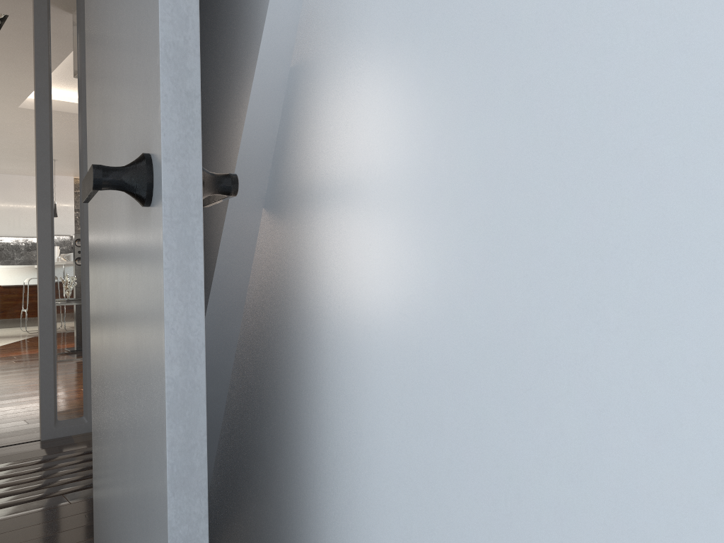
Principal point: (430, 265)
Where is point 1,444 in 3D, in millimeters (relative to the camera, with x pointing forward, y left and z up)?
(3150, 2172, -907)

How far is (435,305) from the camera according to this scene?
0.53 metres

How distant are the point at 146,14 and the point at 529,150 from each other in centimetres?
52

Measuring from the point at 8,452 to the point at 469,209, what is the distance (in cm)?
340

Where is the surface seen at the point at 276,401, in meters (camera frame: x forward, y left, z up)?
(0.89, 0.22, -0.20)

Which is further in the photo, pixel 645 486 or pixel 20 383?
pixel 20 383

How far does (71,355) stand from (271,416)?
9.67ft

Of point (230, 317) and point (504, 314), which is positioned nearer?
point (504, 314)

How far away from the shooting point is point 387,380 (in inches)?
23.9

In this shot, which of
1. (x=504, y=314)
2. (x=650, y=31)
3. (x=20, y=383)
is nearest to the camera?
(x=650, y=31)

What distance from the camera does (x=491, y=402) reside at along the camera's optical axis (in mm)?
467

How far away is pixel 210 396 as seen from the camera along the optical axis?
110cm

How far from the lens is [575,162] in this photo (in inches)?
15.4

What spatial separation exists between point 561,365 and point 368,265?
283mm

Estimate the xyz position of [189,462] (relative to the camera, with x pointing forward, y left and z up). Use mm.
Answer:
(648, 252, -206)

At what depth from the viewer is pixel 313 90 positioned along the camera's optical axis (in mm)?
755

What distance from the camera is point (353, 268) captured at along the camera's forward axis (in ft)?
2.19

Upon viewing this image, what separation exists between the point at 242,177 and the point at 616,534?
2.28 ft

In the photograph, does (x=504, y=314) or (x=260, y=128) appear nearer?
(x=504, y=314)

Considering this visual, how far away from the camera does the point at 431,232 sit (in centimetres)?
53

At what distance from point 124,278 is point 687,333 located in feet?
2.66

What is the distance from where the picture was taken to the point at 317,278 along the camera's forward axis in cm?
75

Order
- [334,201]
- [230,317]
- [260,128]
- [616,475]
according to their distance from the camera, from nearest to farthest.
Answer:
[616,475] < [334,201] < [260,128] < [230,317]
